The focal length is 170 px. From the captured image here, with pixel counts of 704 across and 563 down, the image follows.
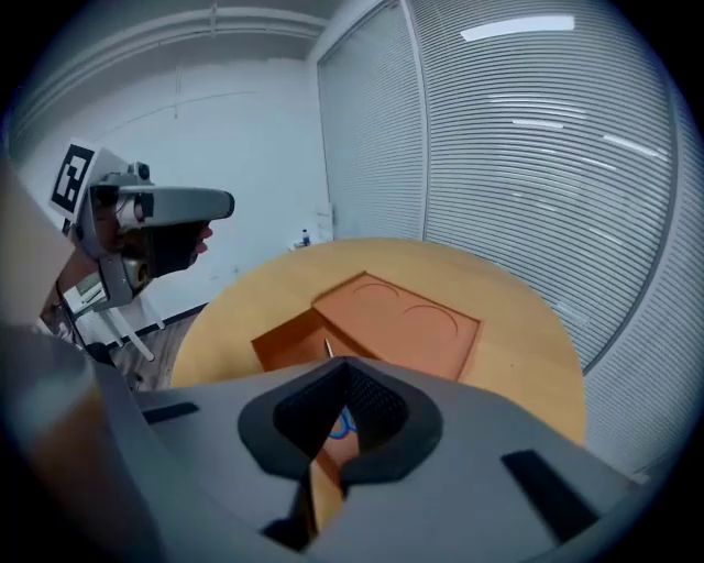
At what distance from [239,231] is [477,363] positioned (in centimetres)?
198.0

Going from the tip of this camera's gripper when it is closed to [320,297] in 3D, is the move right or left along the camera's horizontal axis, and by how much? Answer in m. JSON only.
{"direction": "left", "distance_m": 0.050}

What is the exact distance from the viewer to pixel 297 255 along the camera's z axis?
2.277 feet

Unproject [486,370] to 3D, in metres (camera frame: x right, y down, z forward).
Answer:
(0.222, 0.152, 0.208)

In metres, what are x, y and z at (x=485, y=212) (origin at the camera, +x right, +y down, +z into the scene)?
(0.583, -0.286, 0.584)

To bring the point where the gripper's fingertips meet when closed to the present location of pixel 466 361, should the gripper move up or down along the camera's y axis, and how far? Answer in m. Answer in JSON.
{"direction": "down", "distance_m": 0.045}

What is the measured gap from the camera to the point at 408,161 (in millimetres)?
791

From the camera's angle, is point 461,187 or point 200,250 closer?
point 200,250

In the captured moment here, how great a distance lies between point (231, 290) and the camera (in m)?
0.47

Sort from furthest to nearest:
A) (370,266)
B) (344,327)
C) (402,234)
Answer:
(402,234) > (370,266) > (344,327)

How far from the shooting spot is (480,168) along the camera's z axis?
0.53 meters

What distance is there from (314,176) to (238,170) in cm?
78.1

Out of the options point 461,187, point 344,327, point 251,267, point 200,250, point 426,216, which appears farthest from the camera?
point 251,267

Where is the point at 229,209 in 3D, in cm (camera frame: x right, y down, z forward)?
(-11.3, -6.3, 12.5)

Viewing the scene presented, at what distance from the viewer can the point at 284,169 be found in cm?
146.0

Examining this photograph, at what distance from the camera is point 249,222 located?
151.4cm

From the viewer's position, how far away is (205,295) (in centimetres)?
152.6

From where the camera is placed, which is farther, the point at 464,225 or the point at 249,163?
the point at 249,163

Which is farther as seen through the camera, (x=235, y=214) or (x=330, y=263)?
(x=235, y=214)

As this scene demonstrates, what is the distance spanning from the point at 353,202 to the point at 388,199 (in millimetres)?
414

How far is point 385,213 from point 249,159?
142.2cm

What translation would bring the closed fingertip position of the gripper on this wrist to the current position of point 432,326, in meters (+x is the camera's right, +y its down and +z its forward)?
(0.124, 0.017, 0.116)

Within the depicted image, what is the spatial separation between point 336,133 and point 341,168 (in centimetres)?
32.9

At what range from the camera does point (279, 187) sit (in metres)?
1.52

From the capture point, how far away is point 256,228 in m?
1.58

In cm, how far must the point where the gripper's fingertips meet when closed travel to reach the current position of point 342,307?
16.7

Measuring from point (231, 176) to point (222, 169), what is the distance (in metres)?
0.11
